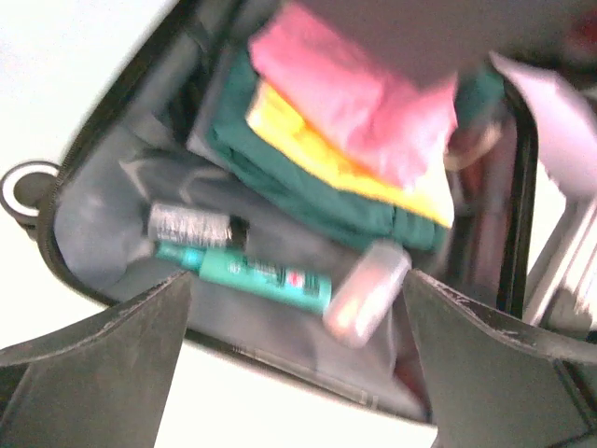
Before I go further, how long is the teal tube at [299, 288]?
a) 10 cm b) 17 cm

b

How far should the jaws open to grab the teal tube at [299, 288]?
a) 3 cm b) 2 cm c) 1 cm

a

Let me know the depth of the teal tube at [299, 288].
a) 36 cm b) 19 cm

a

